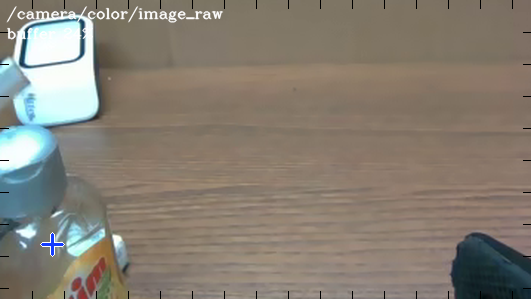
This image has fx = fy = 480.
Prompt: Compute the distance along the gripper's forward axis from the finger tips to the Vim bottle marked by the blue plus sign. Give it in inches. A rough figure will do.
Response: Approx. 3 inches

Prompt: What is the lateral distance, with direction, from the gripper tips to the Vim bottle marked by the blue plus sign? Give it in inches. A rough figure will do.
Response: 3 inches left

